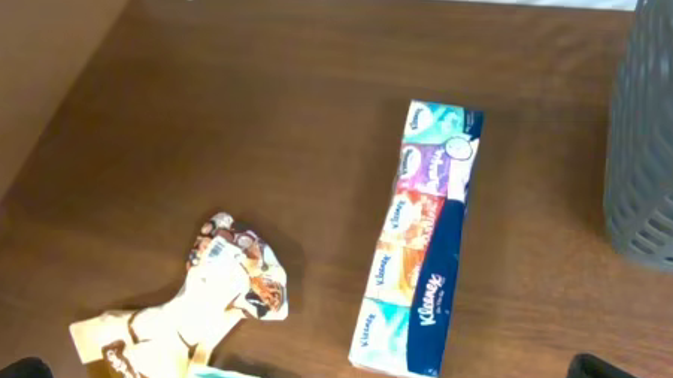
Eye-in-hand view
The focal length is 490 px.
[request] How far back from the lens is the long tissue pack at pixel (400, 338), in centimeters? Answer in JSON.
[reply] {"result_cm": 39.5}
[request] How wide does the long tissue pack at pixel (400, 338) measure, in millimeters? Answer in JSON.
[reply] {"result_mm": 69}
